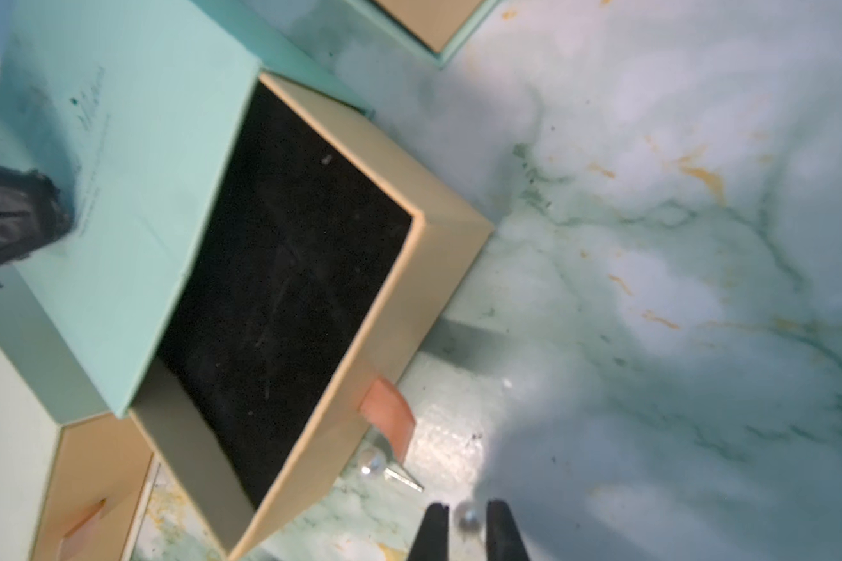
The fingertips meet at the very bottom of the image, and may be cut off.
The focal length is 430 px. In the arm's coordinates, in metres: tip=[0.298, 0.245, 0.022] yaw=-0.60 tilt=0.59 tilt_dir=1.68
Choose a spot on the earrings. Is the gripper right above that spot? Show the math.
Earrings: pixel (370, 465)
Where the gripper would land: (472, 505)
Error right in the picture ≈ -0.027 m
Error up in the picture ≈ 0.006 m
Picture right, in the arm's axes = (cos(yaw), sin(yaw)) = (cos(-0.60), sin(-0.60)) = (0.825, -0.565)
Picture up, in the arm's axes = (-sin(yaw), cos(yaw)) = (0.565, 0.825)
Move = error right × picture right + error up × picture up = -0.027 × (0.825, -0.565) + 0.006 × (0.565, 0.825) = (-0.019, 0.020) m
New position = tip + move = (0.298, 0.245) + (-0.019, 0.020) = (0.279, 0.265) m
Distance to move = √((-0.019)² + 0.020²) = 0.028 m
Lined up (within 0.02 m)? 0.028 ≥ 0.02, so no
